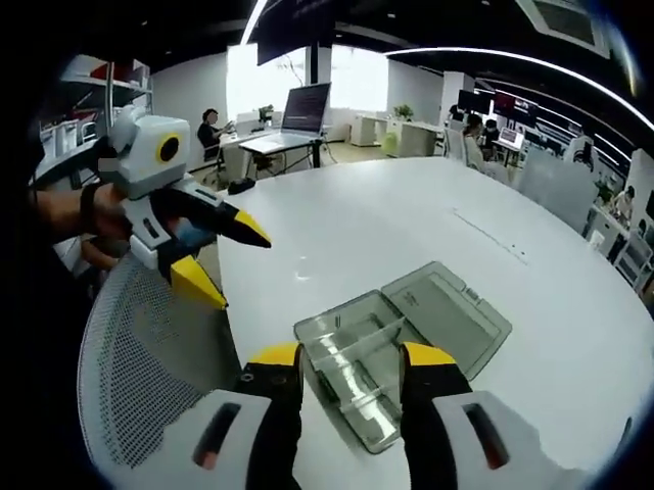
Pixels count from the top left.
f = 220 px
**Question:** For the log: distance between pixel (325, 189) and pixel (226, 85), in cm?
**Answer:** 448 cm

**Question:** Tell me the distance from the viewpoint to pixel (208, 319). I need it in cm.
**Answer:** 26 cm

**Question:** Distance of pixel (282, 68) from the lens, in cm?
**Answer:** 317 cm

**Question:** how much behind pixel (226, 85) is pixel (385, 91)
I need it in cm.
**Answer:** 147 cm

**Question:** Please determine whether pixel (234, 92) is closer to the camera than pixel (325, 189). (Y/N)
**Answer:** N

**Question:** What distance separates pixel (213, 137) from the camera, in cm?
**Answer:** 280 cm

